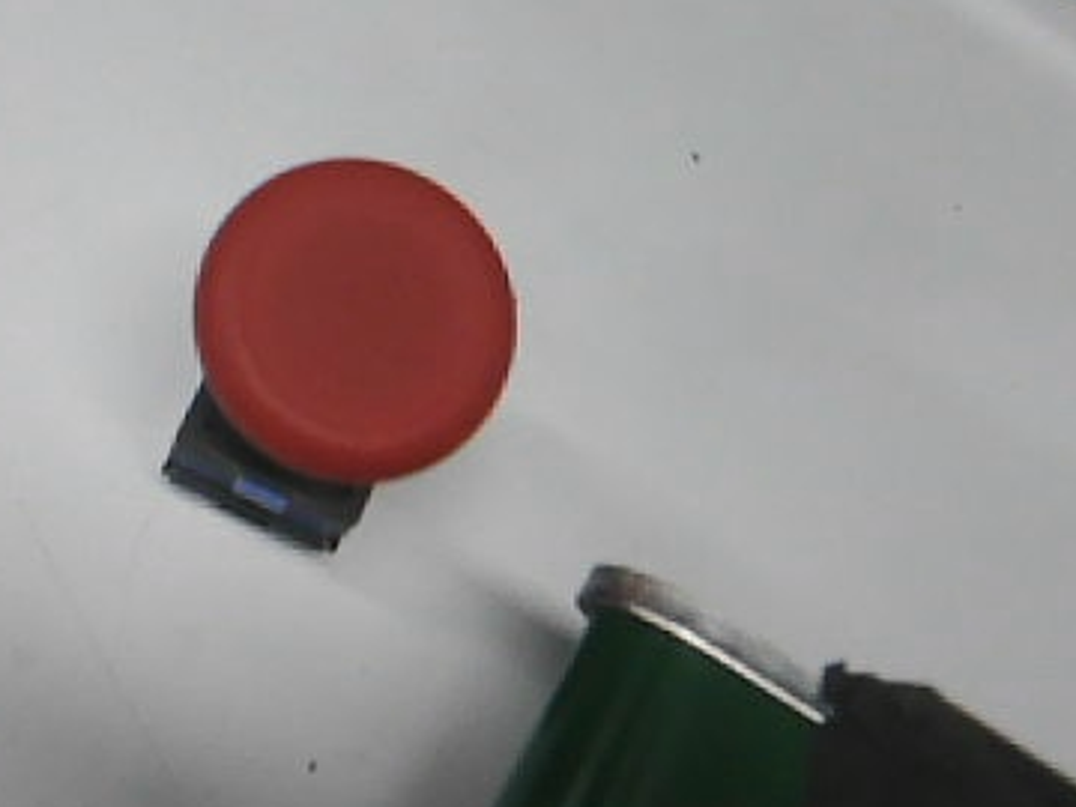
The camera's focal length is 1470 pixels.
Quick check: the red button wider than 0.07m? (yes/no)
no
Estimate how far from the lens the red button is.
0.173m
